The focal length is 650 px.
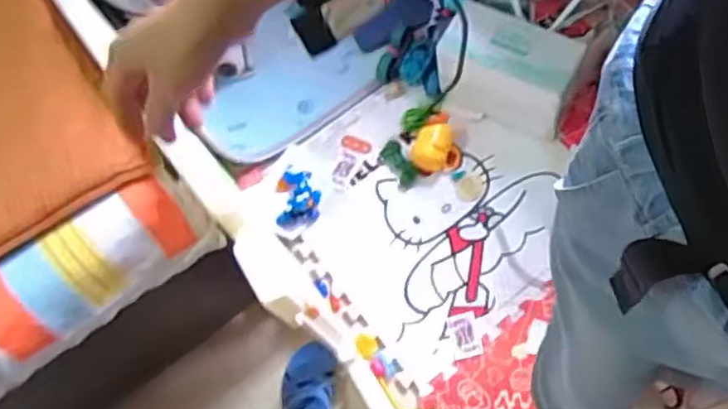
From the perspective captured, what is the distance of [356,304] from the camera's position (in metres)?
1.398

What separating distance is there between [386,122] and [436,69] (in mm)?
166

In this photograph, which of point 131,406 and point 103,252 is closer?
point 103,252

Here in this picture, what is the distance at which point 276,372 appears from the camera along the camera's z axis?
4.443 feet

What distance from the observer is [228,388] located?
1356 mm

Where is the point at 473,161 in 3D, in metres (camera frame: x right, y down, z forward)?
(0.249, -0.098, 1.449)

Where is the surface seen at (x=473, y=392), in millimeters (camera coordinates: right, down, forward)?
(216, 370, 1259)

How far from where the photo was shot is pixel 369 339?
135.1 centimetres

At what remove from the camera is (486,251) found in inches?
53.59

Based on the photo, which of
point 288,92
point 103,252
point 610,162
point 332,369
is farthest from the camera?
point 288,92

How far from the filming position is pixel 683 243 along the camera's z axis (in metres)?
0.376

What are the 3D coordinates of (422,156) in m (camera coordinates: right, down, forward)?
(0.135, -0.106, 1.465)

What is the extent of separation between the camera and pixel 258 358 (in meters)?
1.365

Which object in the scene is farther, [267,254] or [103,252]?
[267,254]

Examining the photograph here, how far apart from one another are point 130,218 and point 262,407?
0.545m

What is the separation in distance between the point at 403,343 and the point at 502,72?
0.580 metres

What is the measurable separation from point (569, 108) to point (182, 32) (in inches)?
46.42

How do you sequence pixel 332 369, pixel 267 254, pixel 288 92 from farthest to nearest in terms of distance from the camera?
pixel 288 92
pixel 267 254
pixel 332 369

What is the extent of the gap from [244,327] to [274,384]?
131 mm

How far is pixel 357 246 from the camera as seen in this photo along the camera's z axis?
1.439m

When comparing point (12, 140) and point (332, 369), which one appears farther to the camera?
point (332, 369)

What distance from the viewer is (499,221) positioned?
138.3 cm

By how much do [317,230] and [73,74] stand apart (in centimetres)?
58.6
